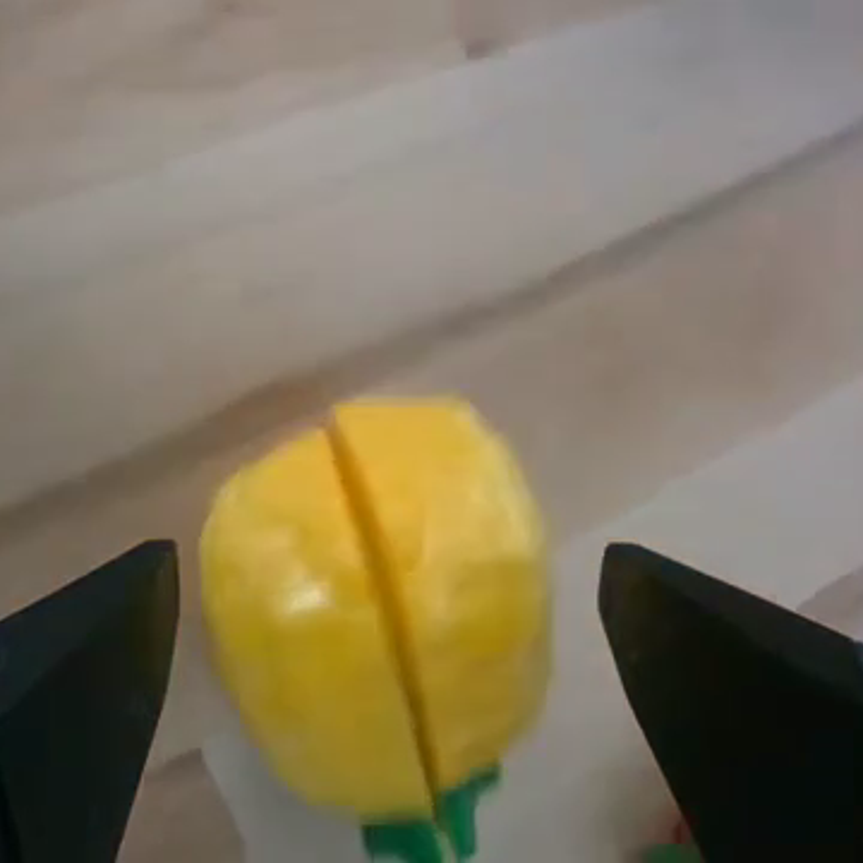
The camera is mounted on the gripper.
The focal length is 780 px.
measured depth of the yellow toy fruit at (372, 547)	9.2 centimetres
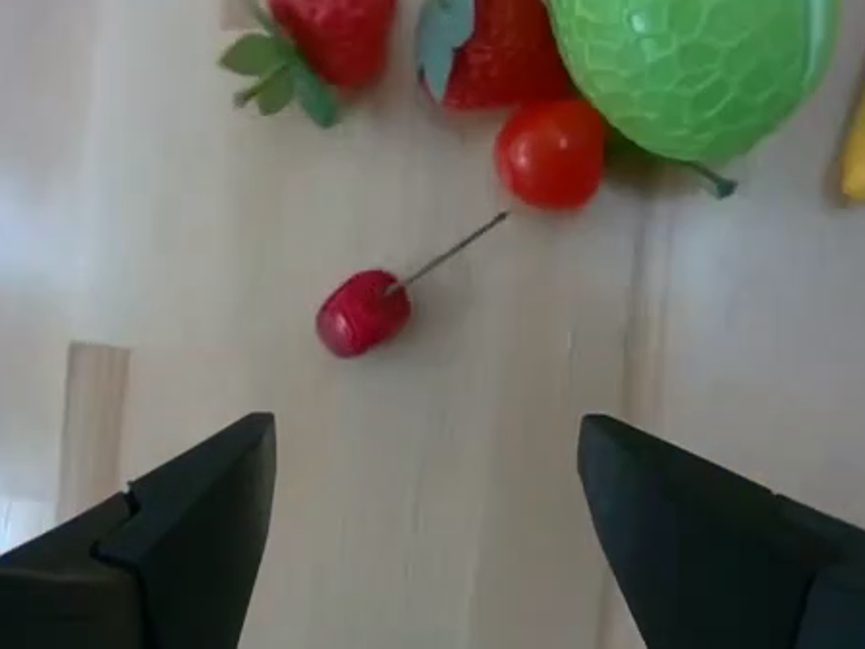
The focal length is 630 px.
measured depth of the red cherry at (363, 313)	15.5 centimetres
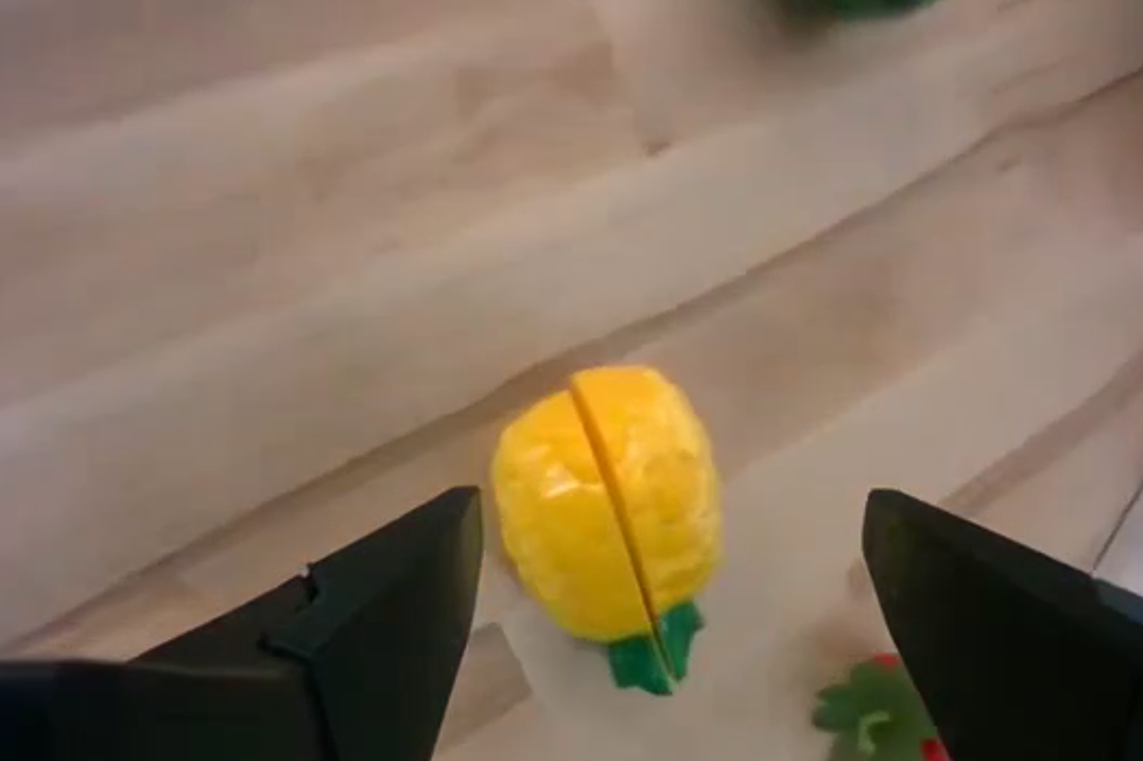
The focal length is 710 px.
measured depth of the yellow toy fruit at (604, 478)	13.6 centimetres
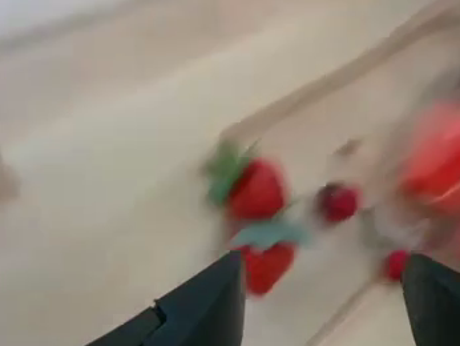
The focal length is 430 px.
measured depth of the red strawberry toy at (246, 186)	21.0 centimetres
